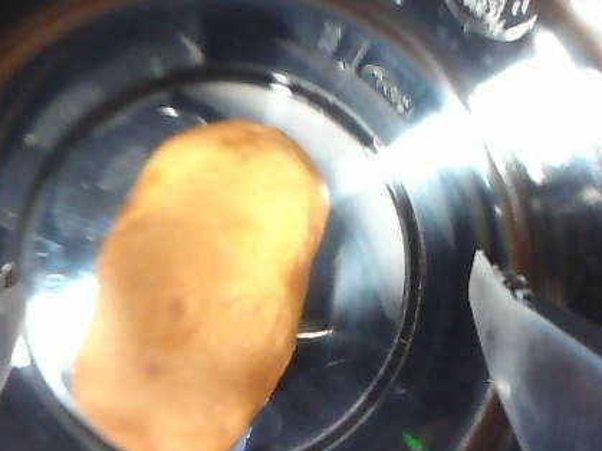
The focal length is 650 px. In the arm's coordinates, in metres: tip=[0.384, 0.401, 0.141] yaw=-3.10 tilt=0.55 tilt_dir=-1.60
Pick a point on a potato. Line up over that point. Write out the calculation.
Potato: pixel (204, 290)
Going straight down, the gripper lands at: (246, 282)
Error right in the image ≈ -0.011 m
Error up in the image ≈ -0.002 m
Image right, in the arm's axes = (cos(yaw), sin(yaw)) = (cos(-3.10), sin(-3.10)) = (-0.999, -0.042)
Image up, in the arm's axes = (-sin(yaw), cos(yaw)) = (0.042, -0.999)
Move = error right * image right + error up * image up = -0.011 * (-0.999, -0.042) + (-0.002) * (0.042, -0.999) = (0.011, 0.002) m
Target = tip + move = (0.384, 0.401) + (0.011, 0.002) = (0.395, 0.403) m
Distance to move = sqrt(0.011^2 + 0.002^2) = 0.011 m
Lined up already (within 0.02 m)? 0.011 < 0.02, so yes
